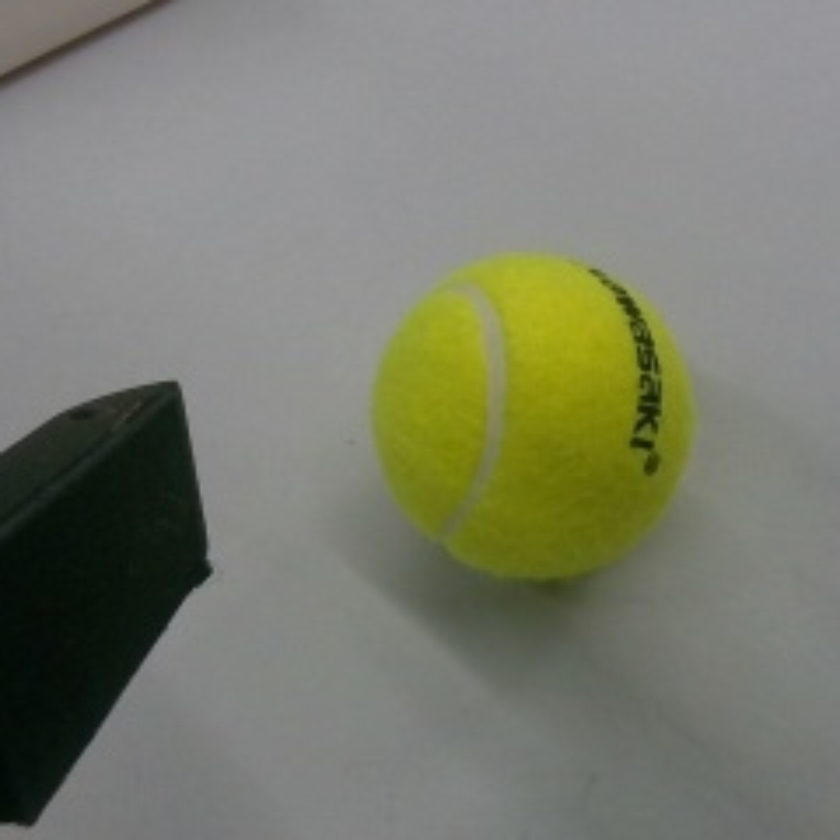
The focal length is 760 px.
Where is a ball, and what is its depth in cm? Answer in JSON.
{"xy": [533, 414], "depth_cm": 13.0}
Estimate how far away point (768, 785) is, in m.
0.145
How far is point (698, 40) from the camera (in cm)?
31.7
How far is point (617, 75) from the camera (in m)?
0.303
